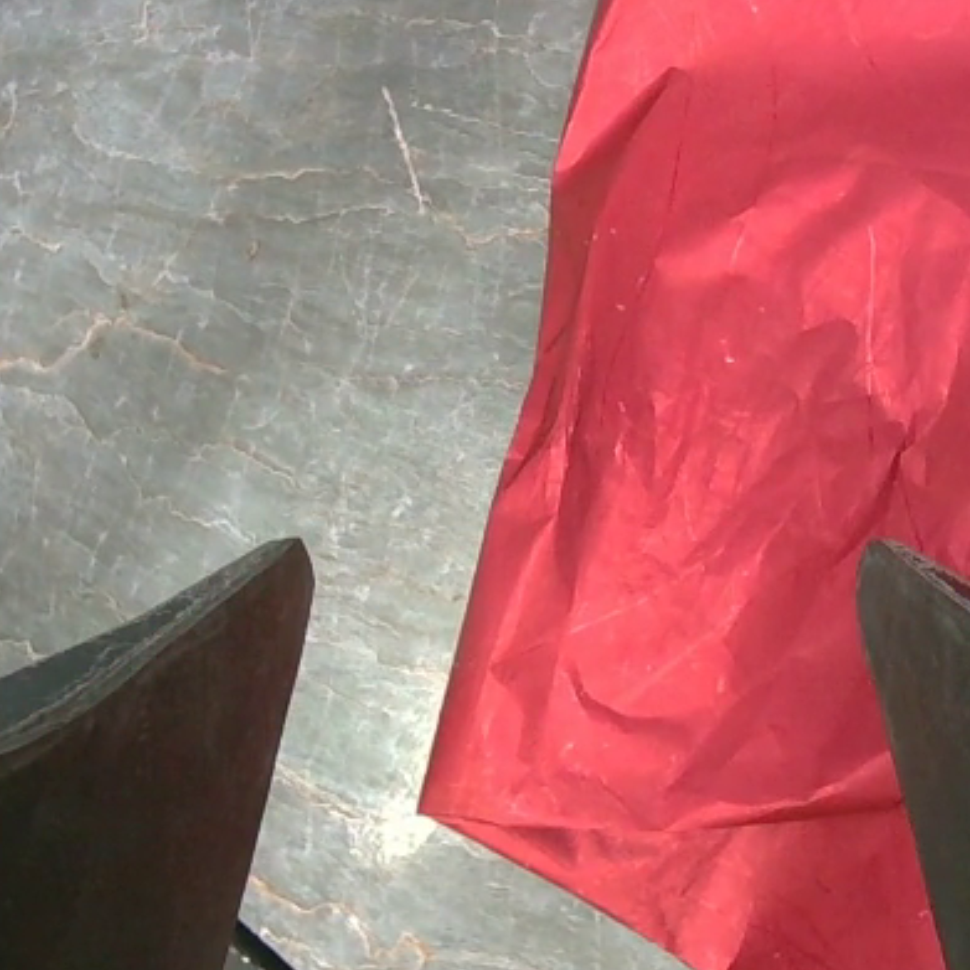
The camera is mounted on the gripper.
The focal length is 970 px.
Of the two sideways gaps around the wrapping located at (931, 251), is the gap to the left border the smaller one?
(A) yes (B) no
Answer: B
Turning the photo upside down by spinning it 180 degrees, on which side would the wrapping appear, left or right?
(A) left (B) right
Answer: A
